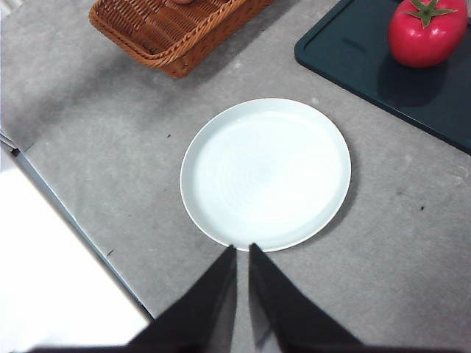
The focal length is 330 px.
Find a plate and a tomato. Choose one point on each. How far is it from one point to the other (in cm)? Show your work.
Plate: pixel (266, 172), depth ≈ 37.0 cm
Tomato: pixel (427, 29), depth ≈ 33.7 cm
Gap in the image plane ≈ 21.7 cm
Depth gap = 37.0 - 33.7 = 3.3 cm
Total distance = √(gap in the image plane² + depth gap²) = √(21.7² + 3.3²) = 21.9 cm
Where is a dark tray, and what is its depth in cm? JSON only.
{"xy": [344, 48], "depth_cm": 42.2}
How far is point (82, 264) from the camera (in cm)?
37.3
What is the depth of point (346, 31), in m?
0.434
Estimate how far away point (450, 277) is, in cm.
29.0
